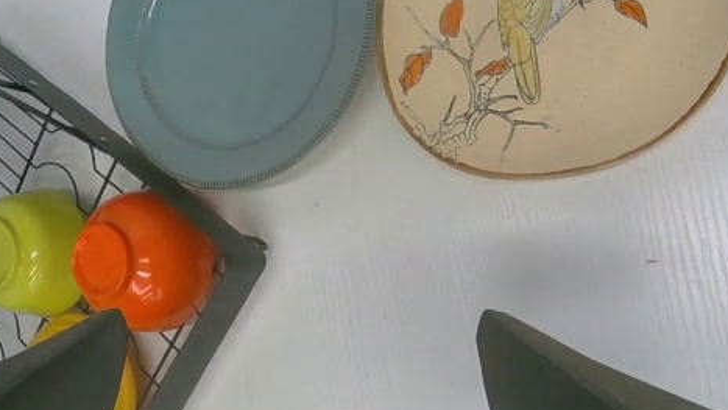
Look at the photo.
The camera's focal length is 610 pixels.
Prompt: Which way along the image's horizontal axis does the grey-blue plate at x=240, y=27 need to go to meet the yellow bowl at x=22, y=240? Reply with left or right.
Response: left

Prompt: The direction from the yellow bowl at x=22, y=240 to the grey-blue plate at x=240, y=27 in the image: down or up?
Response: up

